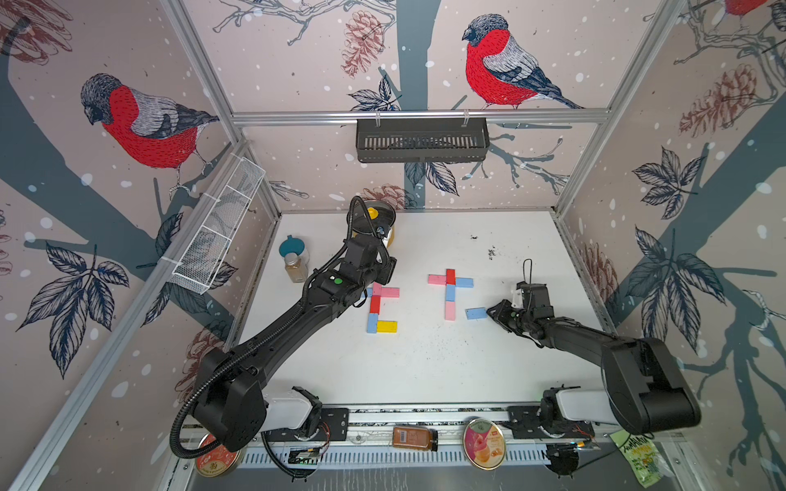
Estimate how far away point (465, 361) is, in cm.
85.4
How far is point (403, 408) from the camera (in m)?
0.783
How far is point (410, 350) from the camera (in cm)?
86.7
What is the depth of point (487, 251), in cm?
111.0
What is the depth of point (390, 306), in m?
0.966
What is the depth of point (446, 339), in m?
0.888
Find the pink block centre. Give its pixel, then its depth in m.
(386, 291), 0.980 m
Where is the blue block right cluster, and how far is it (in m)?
(468, 283), 1.000 m
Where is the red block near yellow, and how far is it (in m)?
(450, 278), 1.019 m
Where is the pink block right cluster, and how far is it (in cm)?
(432, 279), 101.5 cm
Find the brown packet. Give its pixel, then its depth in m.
(414, 438), 0.692 m
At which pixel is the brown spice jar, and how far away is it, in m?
(296, 265), 0.963 m
